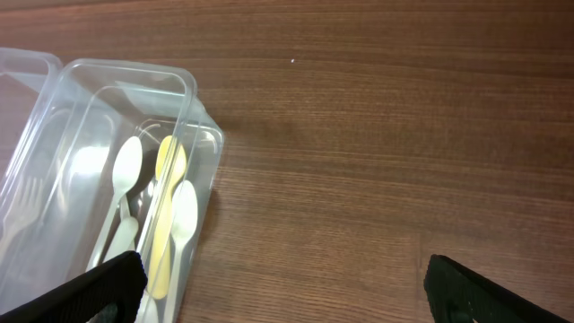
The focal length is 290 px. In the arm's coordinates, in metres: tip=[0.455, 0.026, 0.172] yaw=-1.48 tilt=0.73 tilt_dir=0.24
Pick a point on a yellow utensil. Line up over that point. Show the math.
Yellow utensil: at (158, 283)
Spot straight below the gripper: (311, 255)
Offset right in the image ≈ -0.143 m
Offset up in the image ≈ -0.026 m
Image right, in the arm's axes = (cos(yaw), sin(yaw)) = (cos(-1.48), sin(-1.48)) = (0.091, -0.996)
Image up, in the arm's axes = (-sin(yaw), cos(yaw)) = (0.996, 0.091)
Move = offset right · image right + offset up · image up = -0.143 · (0.091, -0.996) + (-0.026) · (0.996, 0.091) = (-0.039, 0.140) m
Target = tip + move = (0.455, 0.026) + (-0.039, 0.140) = (0.416, 0.166) m
Length of the move = √((-0.039)² + 0.140²) = 0.145 m
Lined up before moving (within 0.02 m)? 0.145 ≥ 0.02, so no
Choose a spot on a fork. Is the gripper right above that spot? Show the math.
Fork: at (22, 213)
Spot straight below the gripper: (311, 255)
Offset right in the image ≈ -0.245 m
Offset up in the image ≈ 0.032 m
Image right, in the arm's axes = (cos(yaw), sin(yaw)) = (cos(-1.48), sin(-1.48)) = (0.091, -0.996)
Image up, in the arm's axes = (-sin(yaw), cos(yaw)) = (0.996, 0.091)
Move = offset right · image right + offset up · image up = -0.245 · (0.091, -0.996) + 0.032 · (0.996, 0.091) = (0.010, 0.247) m
Target = tip + move = (0.455, 0.026) + (0.010, 0.247) = (0.465, 0.273) m
Length of the move = √(0.010² + 0.247²) = 0.247 m
Lined up (within 0.02 m)? 0.247 ≥ 0.02, so no
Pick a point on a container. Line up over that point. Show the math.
Container: at (108, 101)
Spot straight below the gripper: (311, 255)
Offset right in the image ≈ -0.200 m
Offset up in the image ≈ 0.148 m
Image right, in the arm's axes = (cos(yaw), sin(yaw)) = (cos(-1.48), sin(-1.48)) = (0.091, -0.996)
Image up, in the arm's axes = (-sin(yaw), cos(yaw)) = (0.996, 0.091)
Move = offset right · image right + offset up · image up = -0.200 · (0.091, -0.996) + 0.148 · (0.996, 0.091) = (0.129, 0.213) m
Target = tip + move = (0.455, 0.026) + (0.129, 0.213) = (0.584, 0.239) m
Length of the move = √(0.129² + 0.213²) = 0.249 m
Lined up before moving (within 0.02 m)? 0.249 ≥ 0.02, so no
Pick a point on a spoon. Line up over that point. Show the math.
Spoon: at (128, 160)
Spot straight below the gripper: (311, 255)
Offset right in the image ≈ -0.189 m
Offset up in the image ≈ 0.094 m
Image right, in the arm's axes = (cos(yaw), sin(yaw)) = (cos(-1.48), sin(-1.48)) = (0.091, -0.996)
Image up, in the arm's axes = (-sin(yaw), cos(yaw)) = (0.996, 0.091)
Move = offset right · image right + offset up · image up = -0.189 · (0.091, -0.996) + 0.094 · (0.996, 0.091) = (0.076, 0.197) m
Target = tip + move = (0.455, 0.026) + (0.076, 0.197) = (0.531, 0.223) m
Length of the move = √(0.076² + 0.197²) = 0.211 m
Lined up before moving (within 0.02 m)? 0.211 ≥ 0.02, so no
